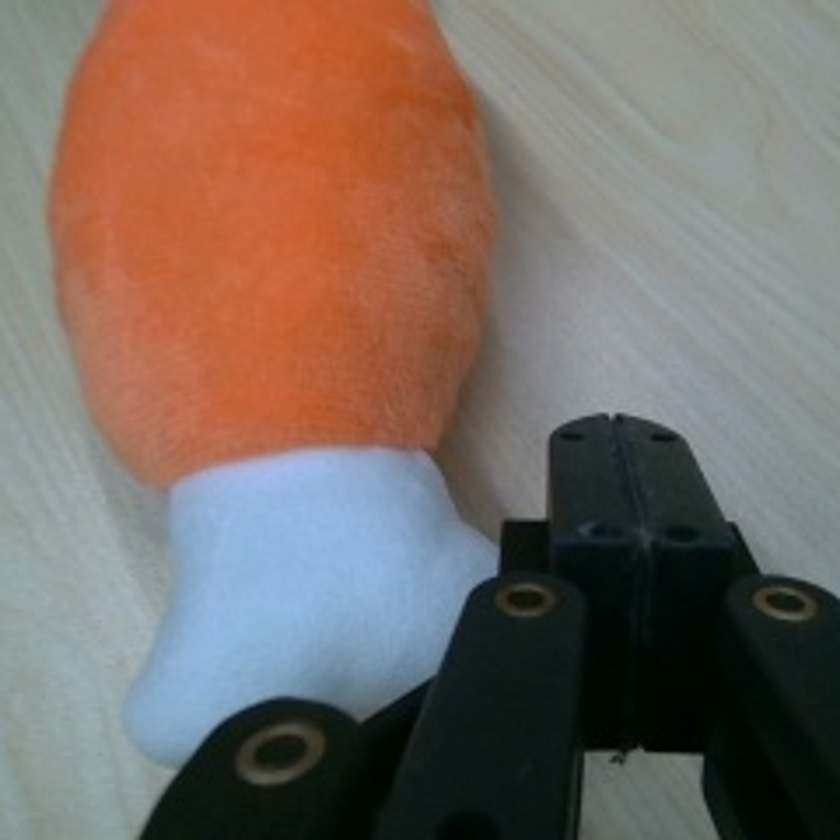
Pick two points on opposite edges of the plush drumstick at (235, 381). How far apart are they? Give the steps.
True size ≈ 5.7 cm
Edge pixels: (82, 381), (460, 381)
Apparent size = 460 − 82 = 378 px
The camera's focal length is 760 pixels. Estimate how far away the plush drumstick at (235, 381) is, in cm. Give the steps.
Depth = focal length × true size / apparent size = 760 × 5.7 / 378 = 11.5 cm
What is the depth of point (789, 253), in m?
0.15
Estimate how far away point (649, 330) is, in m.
0.15
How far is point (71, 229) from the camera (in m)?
0.12
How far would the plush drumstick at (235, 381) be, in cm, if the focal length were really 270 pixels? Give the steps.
Depth = focal length × true size / apparent size = 270 × 5.7 / 378 = 4.1 cm
